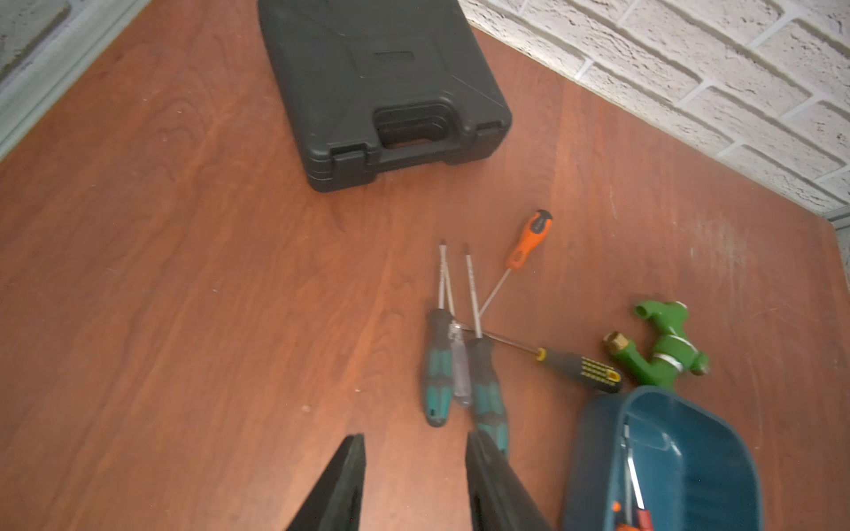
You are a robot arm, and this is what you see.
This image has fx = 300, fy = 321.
If you covered the right half of this photo with your hand, would most of the black-and-yellow screwdriver at pixel 591,373 still be visible? no
Nudging the black-and-yellow screwdriver at pixel 591,373 sideways with fingers on its right side in the camera's view: toward the gripper or away from the gripper? toward the gripper
If the camera panned right, would the green plastic tap fitting at pixel 677,356's distance from the centre of the view grow? no
To bring the small orange-handled screwdriver at pixel 535,231 into the middle of the view after focusing on the green plastic tap fitting at pixel 677,356, should I tell the operator to pan right or left? left
